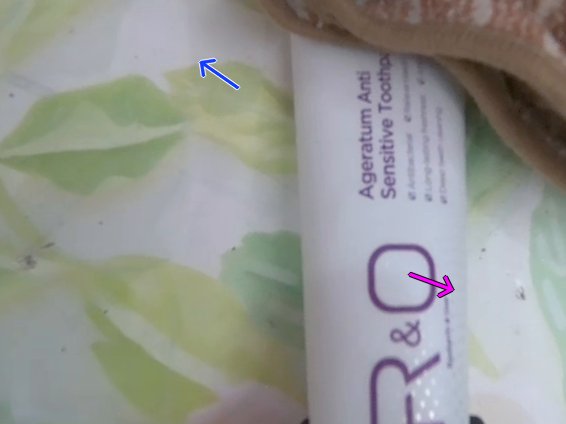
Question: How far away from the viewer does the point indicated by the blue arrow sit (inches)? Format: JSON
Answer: {"estimate_in": 4.3}

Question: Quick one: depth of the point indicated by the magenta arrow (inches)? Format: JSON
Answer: {"estimate_in": 3.3}

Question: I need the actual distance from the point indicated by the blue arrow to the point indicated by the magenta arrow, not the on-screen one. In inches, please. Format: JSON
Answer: {"estimate_in": 2.8}

